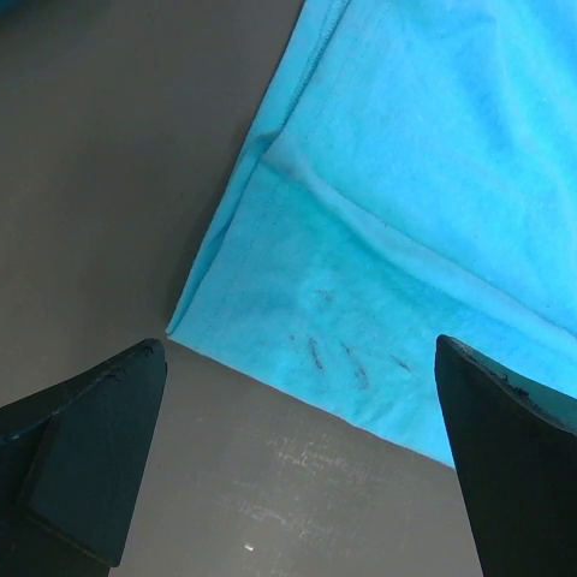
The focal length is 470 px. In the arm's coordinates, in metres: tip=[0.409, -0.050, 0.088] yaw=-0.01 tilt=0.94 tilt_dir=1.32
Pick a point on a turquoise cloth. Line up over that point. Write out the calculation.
Turquoise cloth: pixel (454, 168)
Going straight down, the gripper lands at: (253, 336)
Offset right in the picture ≈ 0.104 m
Offset up in the picture ≈ 0.083 m
Picture right, in the arm's axes = (cos(yaw), sin(yaw)) = (cos(-0.01), sin(-0.01)) = (1.000, -0.010)
Picture up, in the arm's axes = (-sin(yaw), cos(yaw)) = (0.010, 1.000)
Move = offset right * picture right + offset up * picture up = 0.104 * (1.000, -0.010) + 0.083 * (0.010, 1.000) = (0.105, 0.082) m
Goal = tip + move = (0.409, -0.050) + (0.105, 0.082) = (0.514, 0.032) m
Distance to move = sqrt(0.105^2 + 0.082^2) = 0.133 m
Lined up before moving (within 0.02 m)? 0.133 >= 0.02, so no
